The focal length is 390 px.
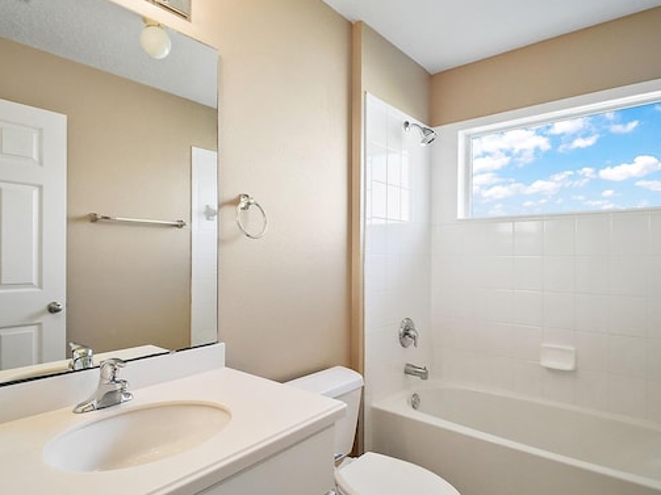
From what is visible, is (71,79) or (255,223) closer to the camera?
(71,79)

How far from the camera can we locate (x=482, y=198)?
263 cm

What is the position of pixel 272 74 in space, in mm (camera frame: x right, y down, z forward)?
(-247, -738, 1682)

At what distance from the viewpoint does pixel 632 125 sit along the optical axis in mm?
2170

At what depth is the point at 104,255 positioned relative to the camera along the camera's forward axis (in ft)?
3.72

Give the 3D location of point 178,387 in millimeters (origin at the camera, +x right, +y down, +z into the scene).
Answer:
(-466, 431, 1173)

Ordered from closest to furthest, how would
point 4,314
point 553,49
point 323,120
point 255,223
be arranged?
point 4,314 < point 255,223 < point 323,120 < point 553,49

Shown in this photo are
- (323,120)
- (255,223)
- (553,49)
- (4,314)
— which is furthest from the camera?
(553,49)

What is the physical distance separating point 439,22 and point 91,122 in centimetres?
183

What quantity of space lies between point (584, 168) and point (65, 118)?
2526mm

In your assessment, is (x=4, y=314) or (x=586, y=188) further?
(x=586, y=188)

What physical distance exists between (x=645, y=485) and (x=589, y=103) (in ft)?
6.09

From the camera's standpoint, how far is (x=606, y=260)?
82.8 inches

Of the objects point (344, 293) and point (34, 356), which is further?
point (344, 293)

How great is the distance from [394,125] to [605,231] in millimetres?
1297

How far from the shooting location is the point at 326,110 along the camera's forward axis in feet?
6.45

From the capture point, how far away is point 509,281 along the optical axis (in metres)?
2.39

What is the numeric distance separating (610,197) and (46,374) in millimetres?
2658

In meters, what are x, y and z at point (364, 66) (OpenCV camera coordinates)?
(0.18, -0.97, 2.12)

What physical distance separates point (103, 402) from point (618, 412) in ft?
7.90

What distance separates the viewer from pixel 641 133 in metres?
2.15

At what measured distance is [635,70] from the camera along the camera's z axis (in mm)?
2063

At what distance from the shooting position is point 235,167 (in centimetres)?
152
